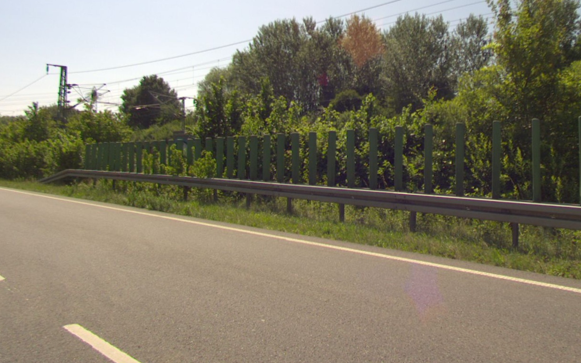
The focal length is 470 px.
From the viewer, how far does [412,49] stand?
45.0 metres

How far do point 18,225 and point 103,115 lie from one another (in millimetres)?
18732

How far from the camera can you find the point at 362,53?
167ft

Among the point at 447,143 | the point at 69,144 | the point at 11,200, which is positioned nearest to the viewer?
the point at 447,143

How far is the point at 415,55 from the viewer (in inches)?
1722

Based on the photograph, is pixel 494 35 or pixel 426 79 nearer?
pixel 494 35

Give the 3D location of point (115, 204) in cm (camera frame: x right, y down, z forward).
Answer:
(-504, 62, 1441)

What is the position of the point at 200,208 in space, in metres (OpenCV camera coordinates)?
(-2.47, 0.71, 13.58)

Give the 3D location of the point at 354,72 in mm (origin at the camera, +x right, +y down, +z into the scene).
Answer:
(7500, -12334, 53902)

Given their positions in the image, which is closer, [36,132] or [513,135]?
[513,135]

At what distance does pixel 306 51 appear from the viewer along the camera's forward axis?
55.0 metres

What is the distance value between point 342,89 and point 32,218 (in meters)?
44.5

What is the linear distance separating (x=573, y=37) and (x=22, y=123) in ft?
144

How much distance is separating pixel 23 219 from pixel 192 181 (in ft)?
16.1

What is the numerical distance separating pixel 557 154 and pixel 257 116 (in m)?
11.5

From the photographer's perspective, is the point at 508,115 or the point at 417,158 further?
the point at 417,158

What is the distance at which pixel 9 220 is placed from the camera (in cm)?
1135

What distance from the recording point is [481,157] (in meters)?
10.4

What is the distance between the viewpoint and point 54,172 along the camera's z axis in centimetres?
2637

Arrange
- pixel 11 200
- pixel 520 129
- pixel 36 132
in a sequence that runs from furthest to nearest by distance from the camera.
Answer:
pixel 36 132, pixel 11 200, pixel 520 129

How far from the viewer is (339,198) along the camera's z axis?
9.60m

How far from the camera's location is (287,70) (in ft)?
191

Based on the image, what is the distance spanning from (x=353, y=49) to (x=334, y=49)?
3.00m
